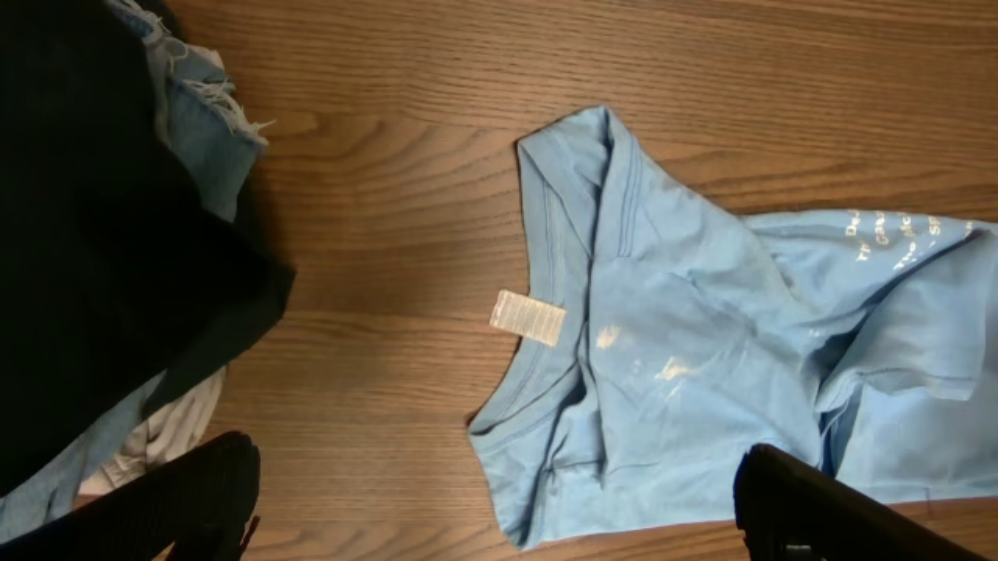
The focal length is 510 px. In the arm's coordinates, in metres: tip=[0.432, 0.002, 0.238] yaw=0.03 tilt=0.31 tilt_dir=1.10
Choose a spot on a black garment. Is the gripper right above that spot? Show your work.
Black garment: pixel (158, 257)
Going straight down, the gripper lands at: (443, 264)
Gap right in the picture ≈ -0.092 m
Gap up in the picture ≈ 0.029 m
Picture right, in the arm's axes = (cos(yaw), sin(yaw)) = (cos(0.03), sin(0.03)) = (1.000, 0.030)
Picture up, in the arm's axes = (-sin(yaw), cos(yaw)) = (-0.030, 1.000)
Move = gap right × picture right + gap up × picture up = -0.092 × (1.000, 0.030) + 0.029 × (-0.030, 1.000) = (-0.093, 0.026) m
Target = tip + move = (0.432, 0.002) + (-0.093, 0.026) = (0.339, 0.028) m
Length of the move = √((-0.093)² + 0.026²) = 0.097 m
Lined up (within 0.02 m)? 0.097 ≥ 0.02, so no
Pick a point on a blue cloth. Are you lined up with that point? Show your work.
Blue cloth: pixel (782, 329)
Going straight down, the gripper lands at: (443, 264)
Gap right in the picture ≈ 0.252 m
Gap up in the picture ≈ -0.053 m
Picture right, in the arm's axes = (cos(yaw), sin(yaw)) = (cos(0.03), sin(0.03)) = (1.000, 0.030)
Picture up, in the arm's axes = (-sin(yaw), cos(yaw)) = (-0.030, 1.000)
Move = gap right × picture right + gap up × picture up = 0.252 × (1.000, 0.030) + (-0.053) × (-0.030, 1.000) = (0.254, -0.045) m
Target = tip + move = (0.432, 0.002) + (0.254, -0.045) = (0.686, -0.043) m
Length of the move = √(0.254² + (-0.045)²) = 0.258 m
Lined up (within 0.02 m)? 0.258 ≥ 0.02, so no
